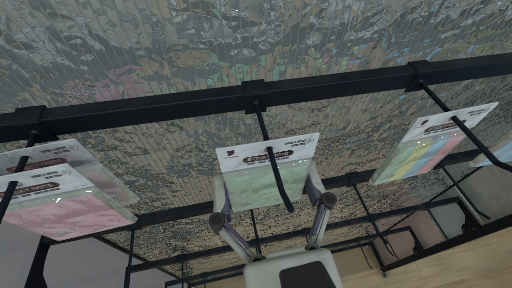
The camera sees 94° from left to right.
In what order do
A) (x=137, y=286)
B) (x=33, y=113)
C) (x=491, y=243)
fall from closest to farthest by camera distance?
(x=33, y=113)
(x=137, y=286)
(x=491, y=243)

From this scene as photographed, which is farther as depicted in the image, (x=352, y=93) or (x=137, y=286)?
(x=137, y=286)

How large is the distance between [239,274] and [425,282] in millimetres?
982

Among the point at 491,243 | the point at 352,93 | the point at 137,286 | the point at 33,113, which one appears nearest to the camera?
the point at 33,113

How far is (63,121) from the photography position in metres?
0.20

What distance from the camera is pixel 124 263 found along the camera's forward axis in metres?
1.31

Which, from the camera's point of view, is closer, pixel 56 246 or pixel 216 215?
pixel 216 215

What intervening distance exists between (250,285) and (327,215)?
0.10 m

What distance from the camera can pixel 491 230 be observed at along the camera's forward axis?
2.212 ft

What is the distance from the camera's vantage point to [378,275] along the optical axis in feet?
4.18

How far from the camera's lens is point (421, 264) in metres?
1.30

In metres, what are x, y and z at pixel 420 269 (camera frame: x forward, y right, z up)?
(1.290, 0.894, -0.682)

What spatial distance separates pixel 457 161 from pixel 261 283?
491 millimetres

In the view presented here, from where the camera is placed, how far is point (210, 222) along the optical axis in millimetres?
215

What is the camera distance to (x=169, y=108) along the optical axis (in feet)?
0.69

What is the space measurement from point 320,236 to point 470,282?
162.8 centimetres

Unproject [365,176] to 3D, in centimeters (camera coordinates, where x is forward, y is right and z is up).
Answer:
(43.6, 20.1, -6.0)

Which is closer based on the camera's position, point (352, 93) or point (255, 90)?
point (255, 90)

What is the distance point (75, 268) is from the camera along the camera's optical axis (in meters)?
1.30

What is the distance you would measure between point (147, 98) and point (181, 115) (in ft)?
0.10

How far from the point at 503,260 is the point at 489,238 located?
117mm

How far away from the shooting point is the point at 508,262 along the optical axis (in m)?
1.31

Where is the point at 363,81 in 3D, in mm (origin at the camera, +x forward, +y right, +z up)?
(233, 106, 61)
